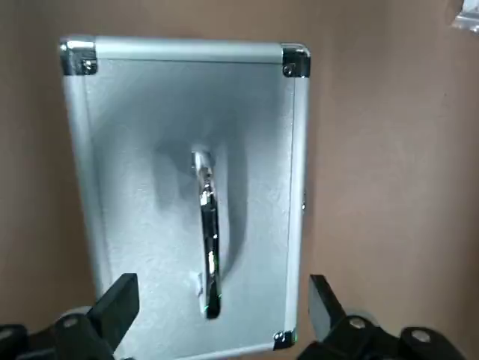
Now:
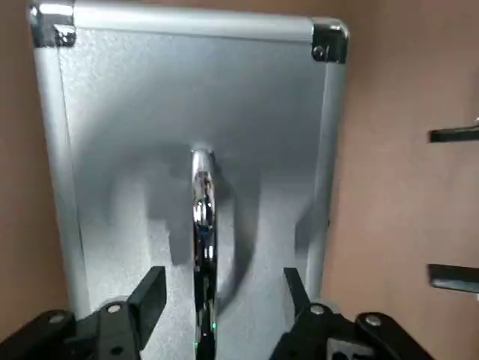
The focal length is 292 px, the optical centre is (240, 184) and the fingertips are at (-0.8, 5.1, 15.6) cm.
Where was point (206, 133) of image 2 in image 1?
[203, 136]
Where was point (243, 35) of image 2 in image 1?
[227, 59]
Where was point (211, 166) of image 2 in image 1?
[209, 162]
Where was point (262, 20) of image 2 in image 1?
[242, 47]
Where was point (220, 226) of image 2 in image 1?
[219, 208]
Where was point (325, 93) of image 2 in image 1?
[294, 101]
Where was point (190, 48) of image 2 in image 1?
[187, 71]
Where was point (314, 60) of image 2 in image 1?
[284, 76]
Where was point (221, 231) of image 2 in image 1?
[220, 212]
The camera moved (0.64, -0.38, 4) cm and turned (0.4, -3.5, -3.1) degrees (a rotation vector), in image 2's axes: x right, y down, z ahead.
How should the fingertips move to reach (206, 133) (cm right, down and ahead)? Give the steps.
Match in image 1: (203, 136)
Lens distortion: small
Corrected for the turn = (203, 136) rotated by (-0.4, 3.5, 3.1) degrees = (224, 137)
Disparity in x = 224 − 206 = 18 px
Pixels from centre = 224 − 240 = -16 px
Depth = (focal length × move right − pixels from centre × move ahead) ÷ disparity = (292 × 0.64 − (-16) × 4) ÷ 18 = (186.88 − (-64)) ÷ 18 = 250.88 ÷ 18 = 13.9 cm
Right of the camera = (x − centre x) × depth ÷ focal length = (206 − 240) × 13.9 ÷ 292 = -1.6 cm
Down from the camera = (y − centre y) × depth ÷ focal length = (133 − 184) × 13.9 ÷ 292 = -2.4 cm
Offset = (right, down, depth) − fingertips = (-1.6, -2.4, 13.9) − (-0.8, 5.1, 15.6) = (-0.8, -7.5, -1.7) cm
If I closed now, would that point be between the fingertips? no
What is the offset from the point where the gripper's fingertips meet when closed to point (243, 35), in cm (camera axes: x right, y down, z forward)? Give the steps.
Match in image 1: (227, 59)
Lens distortion: small
Corrected for the turn = (227, 59) rotated by (-0.4, 3.5, 3.1) degrees = (252, 61)
Disparity in y = 61 − 35 = 26 px
Pixels from centre = 61 − 184 = -123 px
Depth = (focal length × move down − pixels from centre × move ahead) ÷ disparity = (292 × (-0.38) − (-123) × 4) ÷ 26 = (-110.96 − (-492)) ÷ 26 = 381.04 ÷ 26 = 14.7 cm
Right of the camera = (x − centre x) × depth ÷ focal length = (243 − 240) × 14.7 ÷ 292 = 0.2 cm
Down from the camera = (y − centre y) × depth ÷ focal length = (35 − 184) × 14.7 ÷ 292 = -7.5 cm
Offset = (right, down, depth) − fingertips = (0.2, -7.5, 14.7) − (-0.8, 5.1, 15.6) = (1.0, -12.6, -0.9) cm
If I closed now, would that point be between the fingertips? no
